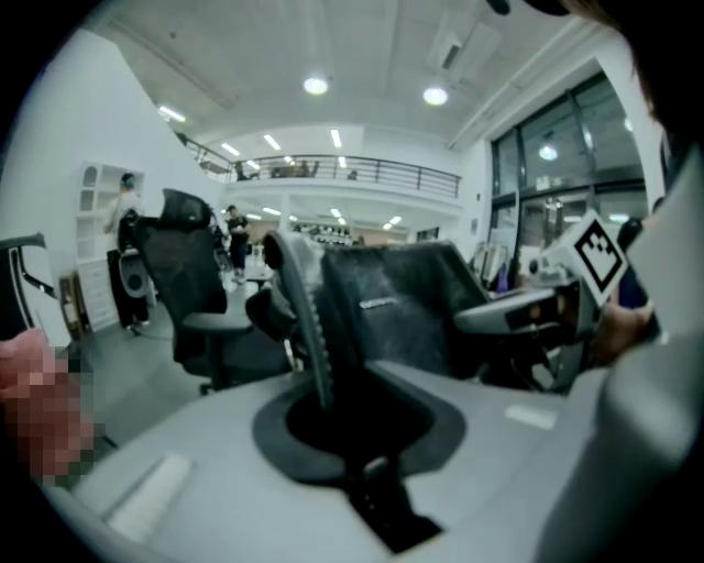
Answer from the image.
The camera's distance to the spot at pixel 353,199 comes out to 418 centimeters.
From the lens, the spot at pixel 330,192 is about 403 centimeters away.
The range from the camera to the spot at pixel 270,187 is 396 centimeters.
